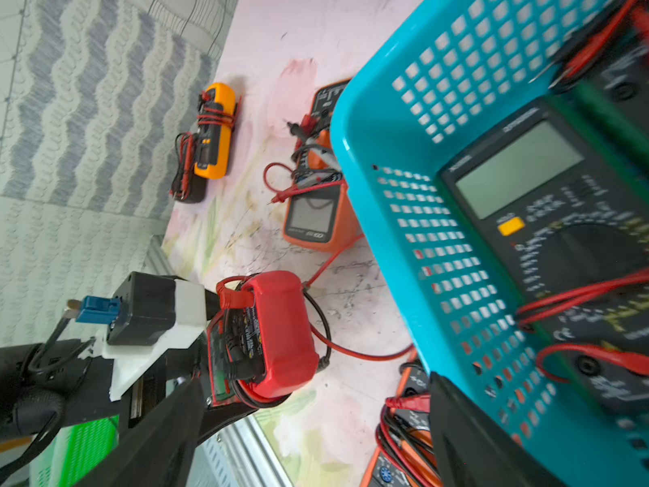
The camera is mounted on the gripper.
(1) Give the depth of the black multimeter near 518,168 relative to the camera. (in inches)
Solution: 7.5 inches
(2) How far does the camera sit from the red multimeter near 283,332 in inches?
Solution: 7.1 inches
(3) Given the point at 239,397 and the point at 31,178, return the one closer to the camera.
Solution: The point at 239,397
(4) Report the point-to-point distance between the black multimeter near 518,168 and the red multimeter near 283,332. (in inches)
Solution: 7.5 inches
